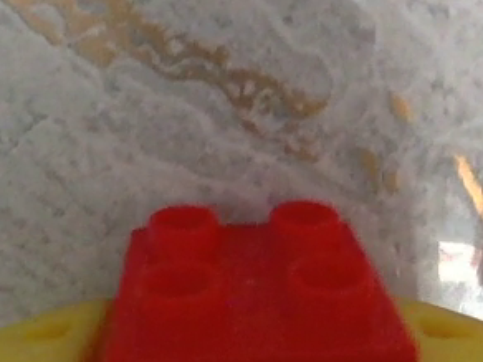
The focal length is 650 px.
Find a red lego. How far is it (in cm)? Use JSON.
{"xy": [260, 352], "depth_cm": 6.5}
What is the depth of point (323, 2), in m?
0.087
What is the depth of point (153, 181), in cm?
9.2
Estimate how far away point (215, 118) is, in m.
0.090
